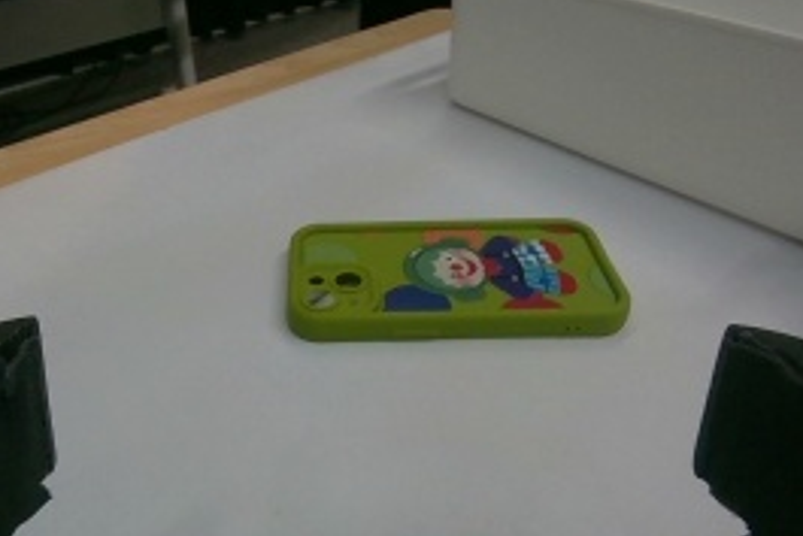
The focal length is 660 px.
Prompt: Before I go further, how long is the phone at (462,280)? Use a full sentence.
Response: Taking its longest dimension, the phone at (462,280) measures about 149 millimeters.

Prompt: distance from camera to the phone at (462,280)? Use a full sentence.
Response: In this image, the depth of the phone at (462,280) is roughly 301 millimeters.

